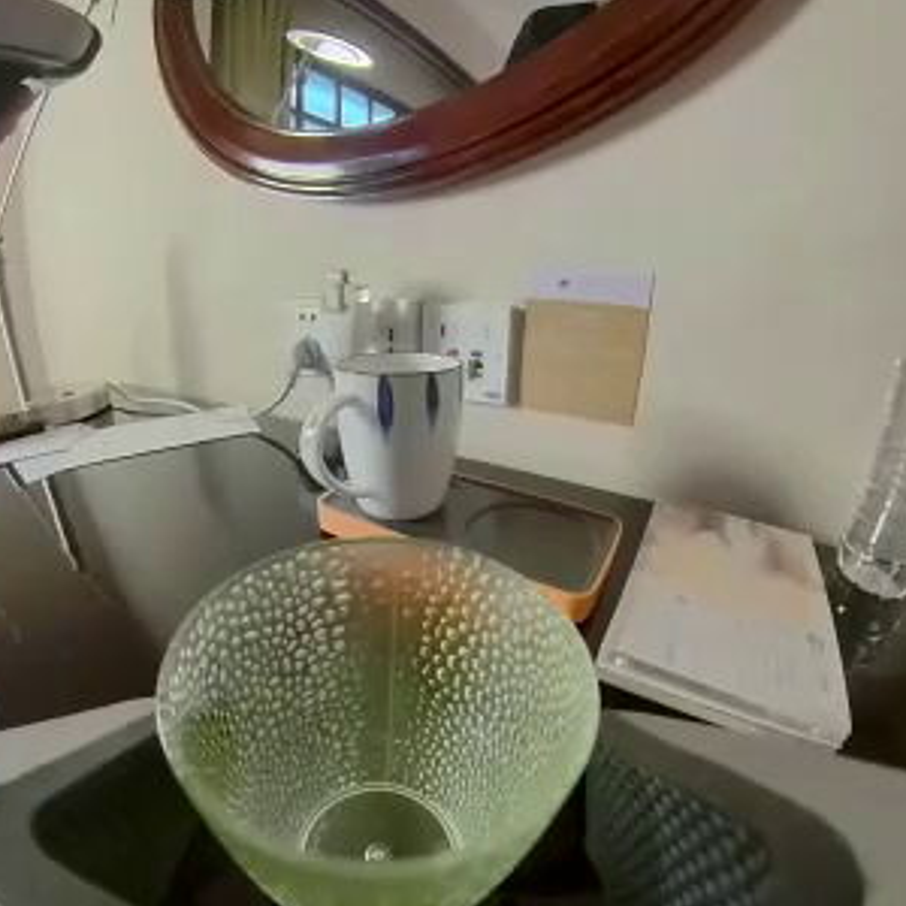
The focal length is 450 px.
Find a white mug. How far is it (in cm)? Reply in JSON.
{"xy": [397, 406], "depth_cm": 24.2}
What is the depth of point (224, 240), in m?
0.526
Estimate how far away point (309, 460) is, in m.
0.247
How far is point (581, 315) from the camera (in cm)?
33.9
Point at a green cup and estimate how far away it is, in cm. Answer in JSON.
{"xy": [397, 735], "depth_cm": 10.1}
